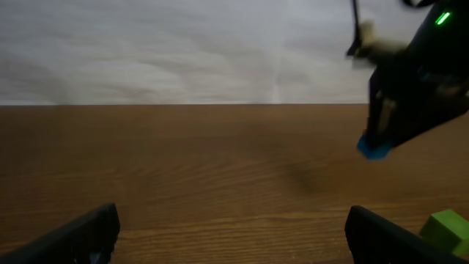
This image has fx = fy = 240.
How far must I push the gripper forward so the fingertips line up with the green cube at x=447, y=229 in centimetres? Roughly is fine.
9 cm
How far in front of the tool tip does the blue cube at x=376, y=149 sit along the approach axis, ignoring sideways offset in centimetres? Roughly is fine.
17 cm
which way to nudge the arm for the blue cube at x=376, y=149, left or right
right
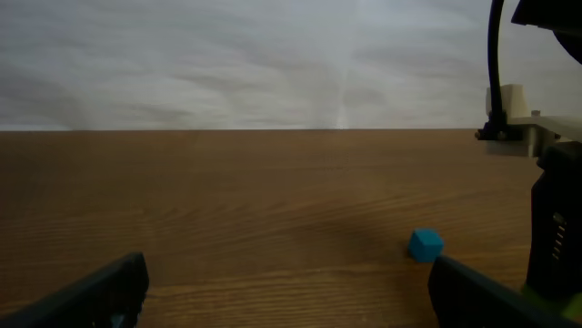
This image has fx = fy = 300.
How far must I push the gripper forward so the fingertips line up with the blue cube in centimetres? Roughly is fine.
19 cm
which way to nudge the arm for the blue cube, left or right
right
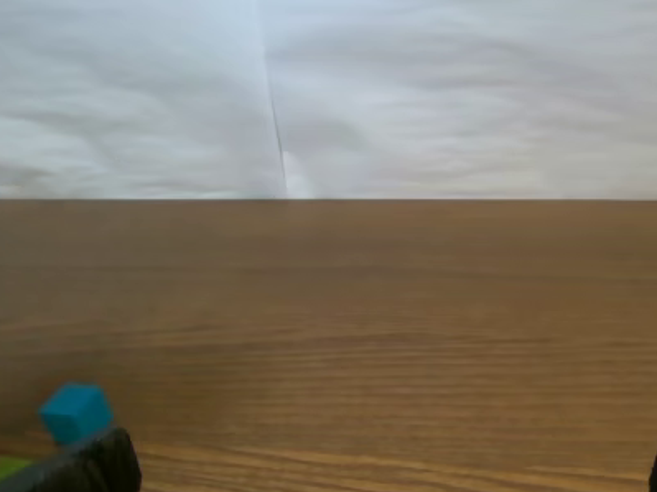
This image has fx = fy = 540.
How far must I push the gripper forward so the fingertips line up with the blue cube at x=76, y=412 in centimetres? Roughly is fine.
18 cm
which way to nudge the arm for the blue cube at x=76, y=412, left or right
left
